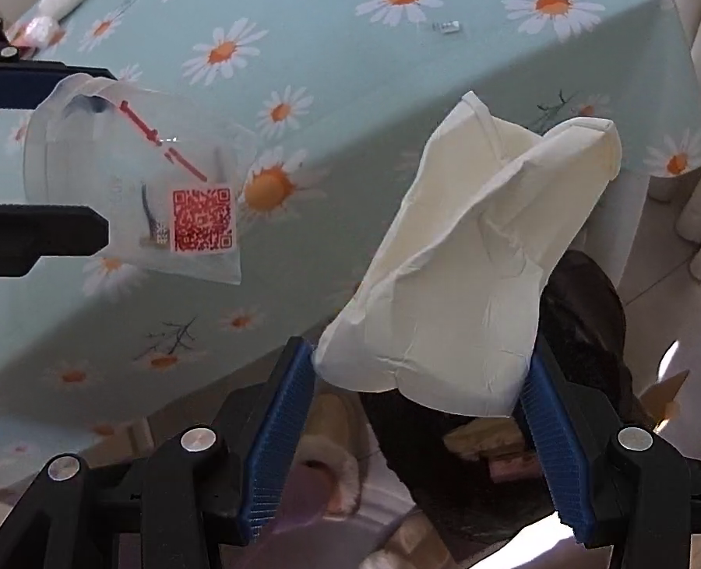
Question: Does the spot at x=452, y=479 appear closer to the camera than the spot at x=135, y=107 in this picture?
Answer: No.

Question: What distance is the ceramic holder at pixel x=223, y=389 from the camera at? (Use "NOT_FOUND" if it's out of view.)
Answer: NOT_FOUND

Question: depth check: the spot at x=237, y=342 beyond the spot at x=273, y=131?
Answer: Yes.

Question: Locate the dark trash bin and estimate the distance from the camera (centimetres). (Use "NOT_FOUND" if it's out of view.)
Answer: x=583, y=325, 43.5 cm

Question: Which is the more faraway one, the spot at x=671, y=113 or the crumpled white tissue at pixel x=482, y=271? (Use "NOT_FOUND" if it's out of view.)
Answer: The spot at x=671, y=113.

